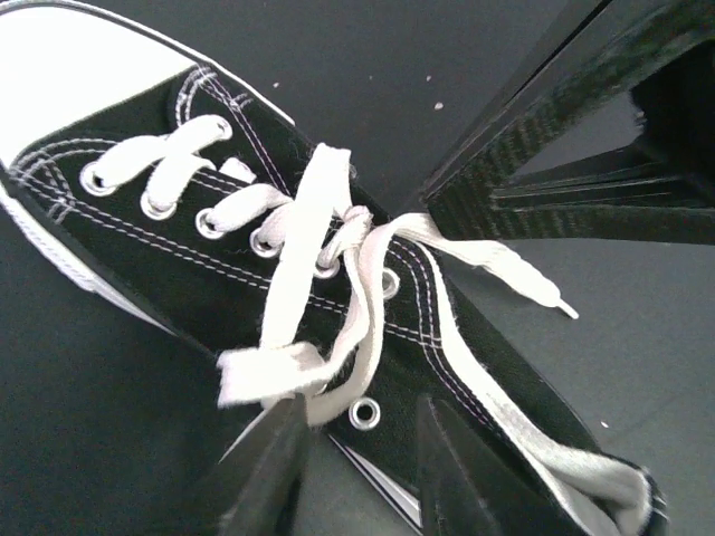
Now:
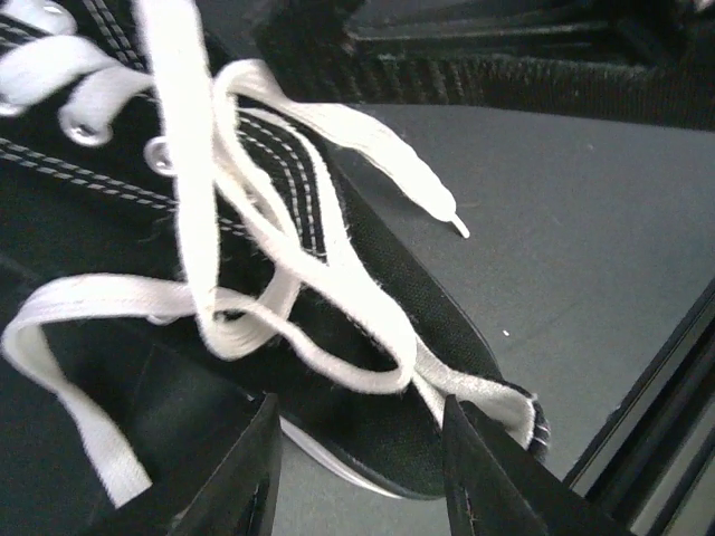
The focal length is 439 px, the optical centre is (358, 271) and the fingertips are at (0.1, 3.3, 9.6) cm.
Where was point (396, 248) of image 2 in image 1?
[495, 337]
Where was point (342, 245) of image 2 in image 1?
[453, 332]
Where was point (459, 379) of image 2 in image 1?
[567, 453]
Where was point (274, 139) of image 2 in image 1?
[402, 247]
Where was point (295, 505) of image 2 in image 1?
out of view
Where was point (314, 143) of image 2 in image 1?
[430, 251]
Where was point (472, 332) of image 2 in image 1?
[571, 415]
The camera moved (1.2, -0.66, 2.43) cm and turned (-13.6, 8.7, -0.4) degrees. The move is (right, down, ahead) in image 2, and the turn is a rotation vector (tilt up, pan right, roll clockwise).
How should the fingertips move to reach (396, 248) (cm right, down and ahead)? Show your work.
Match in image 1: (495, 337)
Lens distortion: small
With the camera's turn undone = (495, 337) rotated by (13.6, -8.7, 0.4) degrees = (424, 232)
Shift in x = 424 - 396 = 28 px
Pixels from centre = 424 - 358 = 66 px
Depth = (focal length * move right - pixels from centre * move ahead) / shift = (439 * 1.2 - 66 * 2.43) / 28 = (526.8 - 160.38) / 28 = 366.42 / 28 = 13.1 cm
Right of the camera = (x - centre x) * depth / focal length = (396 - 358) * 13.1 / 439 = 1.1 cm
Down from the camera = (y - centre y) * depth / focal length = (248 - 271) * 13.1 / 439 = -0.7 cm
Offset = (right, down, depth) - fingertips = (1.1, -0.7, 13.1) - (0.1, 3.3, 9.6) = (1.0, -4.0, 3.5) cm
Would the fingertips close on that exact spot? no
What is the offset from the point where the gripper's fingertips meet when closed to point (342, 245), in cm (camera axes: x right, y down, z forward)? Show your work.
Match in image 1: (453, 332)
Lens distortion: small
With the camera's turn undone = (453, 332) rotated by (13.6, -8.7, 0.4) degrees = (384, 227)
Shift in x = 384 - 342 = 42 px
Pixels from centre = 384 - 358 = 26 px
Depth = (focal length * move right - pixels from centre * move ahead) / shift = (439 * 1.2 - 26 * 2.43) / 42 = (526.8 - 63.18) / 42 = 463.62 / 42 = 11.0 cm
Right of the camera = (x - centre x) * depth / focal length = (342 - 358) * 11.0 / 439 = -0.4 cm
Down from the camera = (y - centre y) * depth / focal length = (245 - 271) * 11.0 / 439 = -0.7 cm
Offset = (right, down, depth) - fingertips = (-0.4, -0.7, 11.0) - (0.1, 3.3, 9.6) = (-0.5, -4.0, 1.4) cm
Would the fingertips close on that exact spot? no
